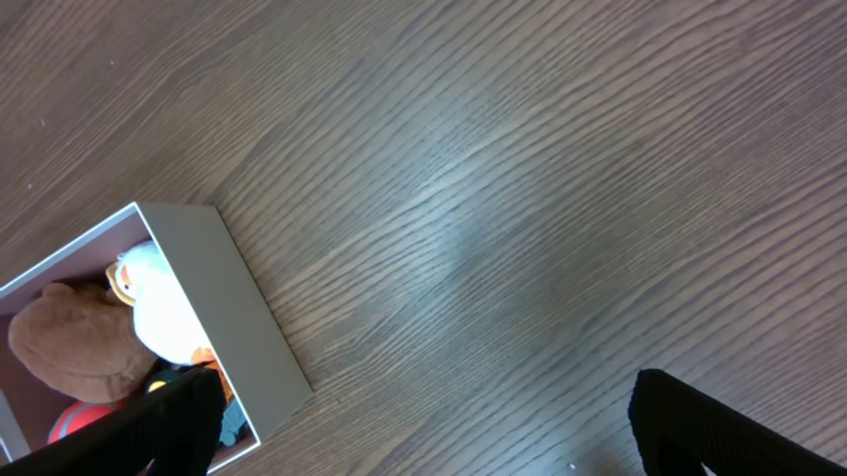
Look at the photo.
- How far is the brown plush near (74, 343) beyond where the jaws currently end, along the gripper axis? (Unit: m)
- 0.185 m.
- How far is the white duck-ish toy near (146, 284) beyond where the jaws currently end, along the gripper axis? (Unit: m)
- 0.205 m.
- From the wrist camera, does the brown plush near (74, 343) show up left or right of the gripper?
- Left.
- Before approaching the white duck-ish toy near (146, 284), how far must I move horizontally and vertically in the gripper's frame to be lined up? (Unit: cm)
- Left: 20.8 cm, down: 9.6 cm.
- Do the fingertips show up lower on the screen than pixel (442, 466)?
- No.
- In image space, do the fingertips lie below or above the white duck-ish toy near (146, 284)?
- Below.
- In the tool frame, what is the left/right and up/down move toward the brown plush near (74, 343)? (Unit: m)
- Left: 0.262 m, down: 0.136 m.
